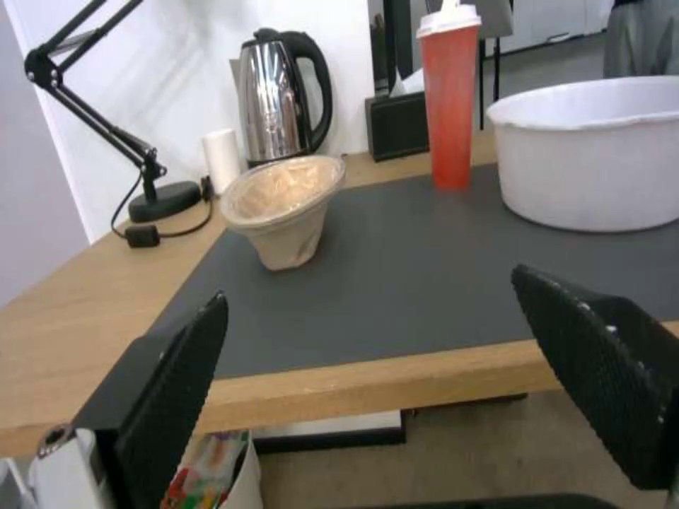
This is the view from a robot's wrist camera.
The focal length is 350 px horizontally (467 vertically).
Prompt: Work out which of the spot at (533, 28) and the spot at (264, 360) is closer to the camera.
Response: spot at (264, 360)

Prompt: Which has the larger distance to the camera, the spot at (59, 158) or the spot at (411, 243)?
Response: spot at (59, 158)

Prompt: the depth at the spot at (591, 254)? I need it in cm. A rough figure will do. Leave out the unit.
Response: 32

